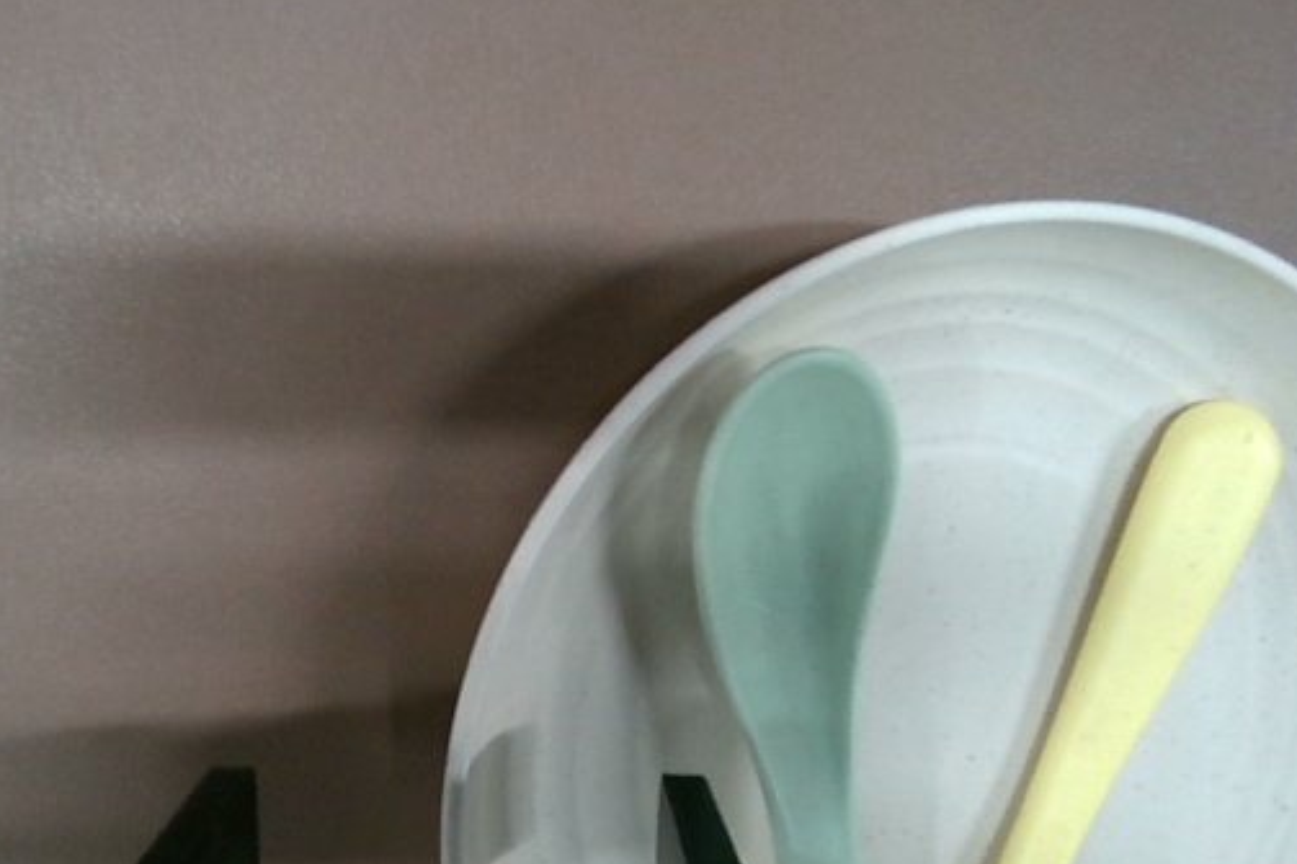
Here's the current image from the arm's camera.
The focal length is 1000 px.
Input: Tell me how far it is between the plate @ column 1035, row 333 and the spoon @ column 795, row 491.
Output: 6 cm
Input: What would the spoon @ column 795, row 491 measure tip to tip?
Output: 8 cm
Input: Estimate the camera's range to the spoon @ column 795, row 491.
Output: 16 cm
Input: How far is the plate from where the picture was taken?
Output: 18 cm
